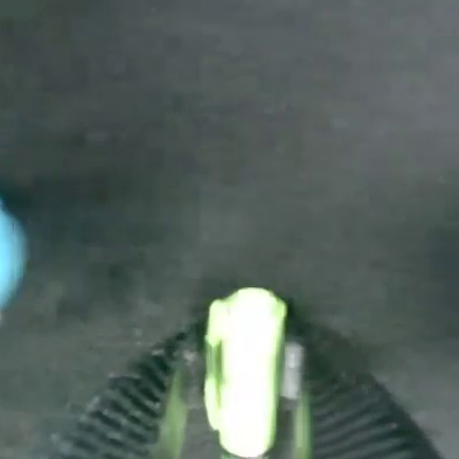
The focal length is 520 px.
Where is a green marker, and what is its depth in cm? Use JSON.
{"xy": [245, 320], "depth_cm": 10.9}
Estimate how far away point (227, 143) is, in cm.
9.5
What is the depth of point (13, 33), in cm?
8.7
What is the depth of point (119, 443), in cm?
9.2
